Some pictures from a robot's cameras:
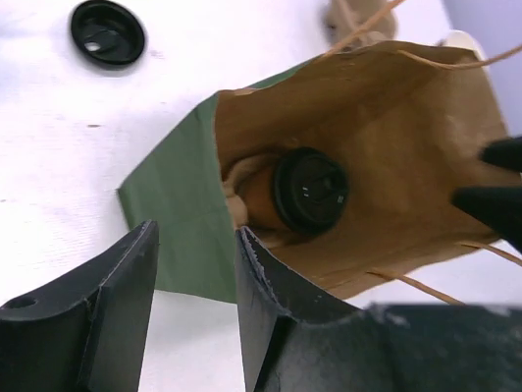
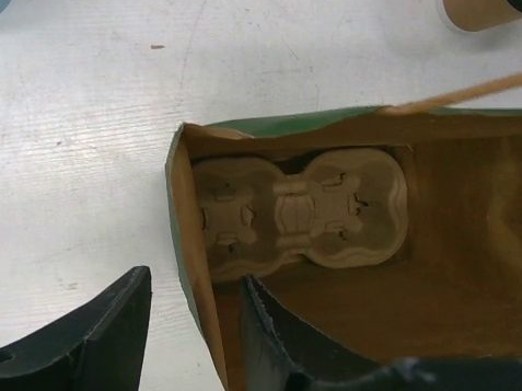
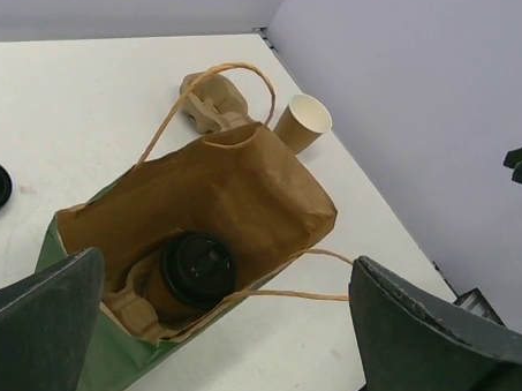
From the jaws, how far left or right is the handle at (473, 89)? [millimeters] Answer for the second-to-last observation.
right 269 millimeters

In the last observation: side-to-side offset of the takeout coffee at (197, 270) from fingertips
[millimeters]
left 41 millimeters

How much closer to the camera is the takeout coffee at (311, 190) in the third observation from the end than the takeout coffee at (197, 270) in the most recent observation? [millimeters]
105 millimeters

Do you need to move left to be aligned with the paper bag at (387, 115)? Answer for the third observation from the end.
no

